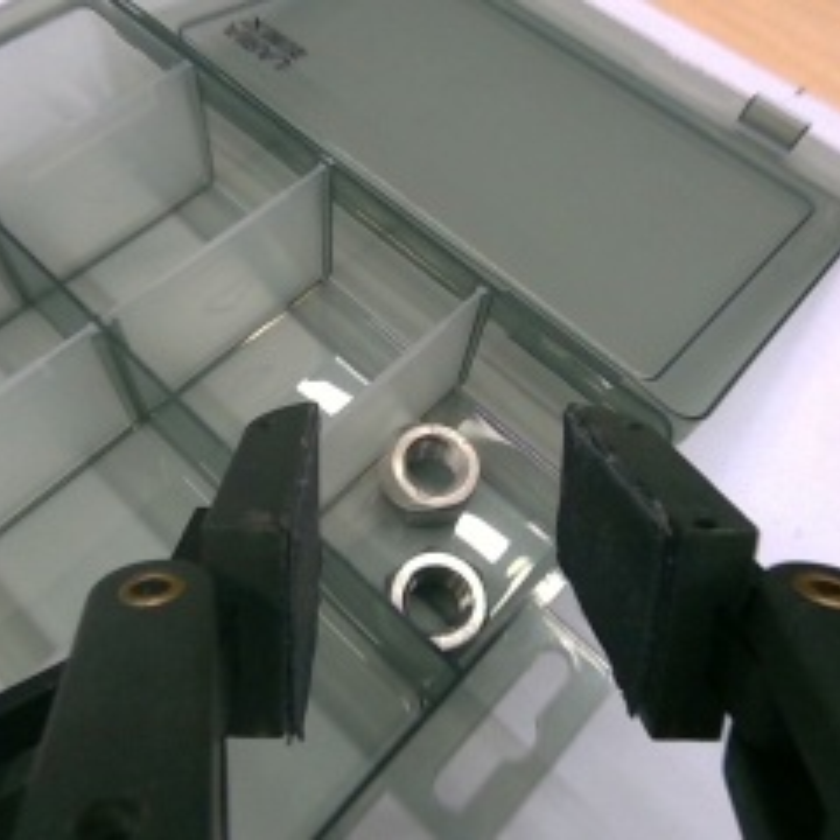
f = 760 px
[INFO] the hex nut at 432,463 camera distance: 18.1 cm
[INFO] the hex nut at 432,463 physical width: 2.1 cm
